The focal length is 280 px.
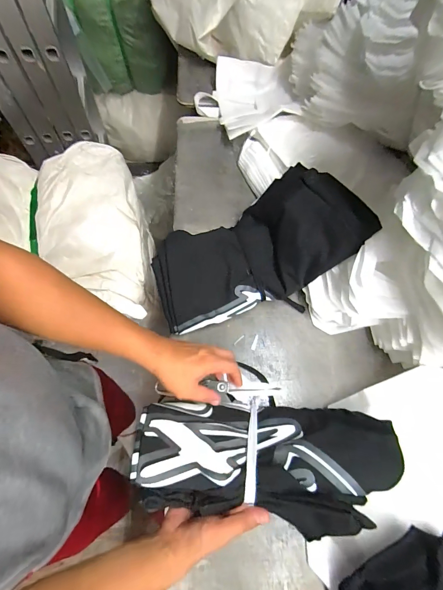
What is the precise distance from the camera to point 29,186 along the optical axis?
0.749 m

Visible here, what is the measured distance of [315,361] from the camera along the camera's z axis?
0.566m

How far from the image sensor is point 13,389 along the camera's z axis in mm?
263

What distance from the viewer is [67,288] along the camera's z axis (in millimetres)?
352

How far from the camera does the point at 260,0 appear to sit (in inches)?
27.06

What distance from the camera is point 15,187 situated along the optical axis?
720 mm

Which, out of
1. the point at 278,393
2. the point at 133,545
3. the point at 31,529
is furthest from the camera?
the point at 278,393

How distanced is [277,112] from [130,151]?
1.242m

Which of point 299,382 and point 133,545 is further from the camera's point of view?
point 299,382

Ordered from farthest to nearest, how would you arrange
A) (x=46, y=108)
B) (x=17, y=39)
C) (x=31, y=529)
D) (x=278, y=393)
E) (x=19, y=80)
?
(x=46, y=108)
(x=19, y=80)
(x=17, y=39)
(x=278, y=393)
(x=31, y=529)

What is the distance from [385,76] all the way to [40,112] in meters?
1.114

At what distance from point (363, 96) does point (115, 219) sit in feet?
2.078

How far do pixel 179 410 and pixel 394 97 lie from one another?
2.367ft

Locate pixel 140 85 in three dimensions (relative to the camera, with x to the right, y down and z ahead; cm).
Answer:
(-40.0, -103.1, 138.7)

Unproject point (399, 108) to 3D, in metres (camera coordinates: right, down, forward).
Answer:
(0.358, -0.378, 0.569)

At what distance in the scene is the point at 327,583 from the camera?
0.425m

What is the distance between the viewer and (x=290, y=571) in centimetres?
44.1

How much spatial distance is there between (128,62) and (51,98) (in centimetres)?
51.6

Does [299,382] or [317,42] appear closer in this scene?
[299,382]

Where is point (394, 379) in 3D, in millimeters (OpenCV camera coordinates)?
(295, 144, 481)

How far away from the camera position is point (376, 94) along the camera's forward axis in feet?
1.922

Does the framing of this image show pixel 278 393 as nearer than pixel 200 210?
Yes

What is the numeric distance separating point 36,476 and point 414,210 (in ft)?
1.778
